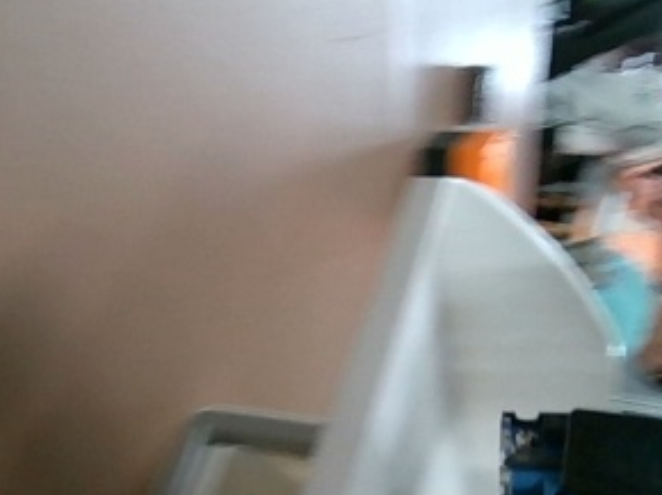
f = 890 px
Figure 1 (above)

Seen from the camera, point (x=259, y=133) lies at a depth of 511 mm.
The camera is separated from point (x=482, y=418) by 372 mm.
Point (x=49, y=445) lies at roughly 341 mm from the camera.
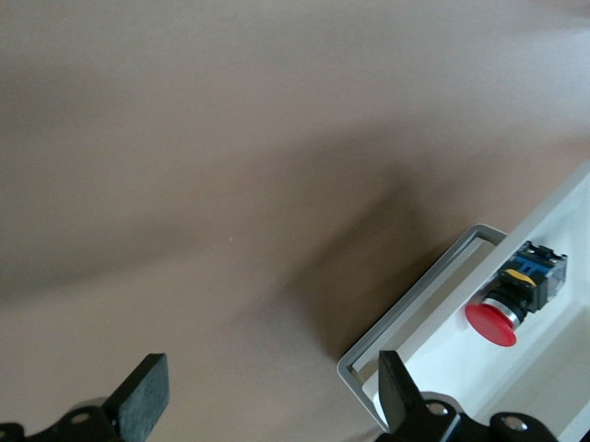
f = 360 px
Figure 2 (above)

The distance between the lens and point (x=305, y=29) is 268 mm.
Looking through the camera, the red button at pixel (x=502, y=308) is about 318 mm away.
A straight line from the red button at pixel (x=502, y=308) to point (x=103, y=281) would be 338 mm long.
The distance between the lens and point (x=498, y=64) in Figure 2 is 385 mm.
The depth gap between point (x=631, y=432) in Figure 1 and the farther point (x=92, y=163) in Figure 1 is 56 mm.
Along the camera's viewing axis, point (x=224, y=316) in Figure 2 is 349 mm out.
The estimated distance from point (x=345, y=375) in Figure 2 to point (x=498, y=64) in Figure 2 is 407 mm.
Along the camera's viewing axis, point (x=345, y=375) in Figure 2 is 458 mm out.
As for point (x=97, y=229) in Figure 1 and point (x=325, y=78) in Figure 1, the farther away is point (x=325, y=78) in Figure 1.
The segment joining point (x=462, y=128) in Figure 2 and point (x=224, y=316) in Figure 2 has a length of 330 mm.
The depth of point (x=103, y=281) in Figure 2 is 275 mm.
